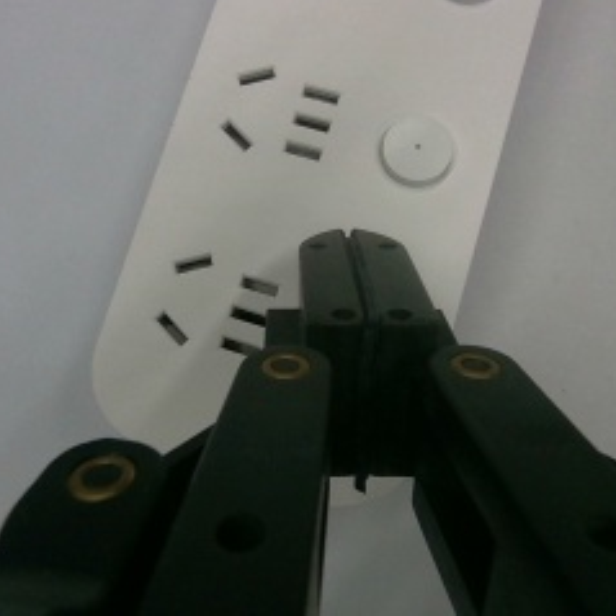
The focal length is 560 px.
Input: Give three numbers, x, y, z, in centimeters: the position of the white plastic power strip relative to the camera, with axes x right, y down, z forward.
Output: (0.7, -3.6, 11.6)
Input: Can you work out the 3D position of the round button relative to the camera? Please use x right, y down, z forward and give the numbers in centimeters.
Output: (2.2, -3.3, 11.4)
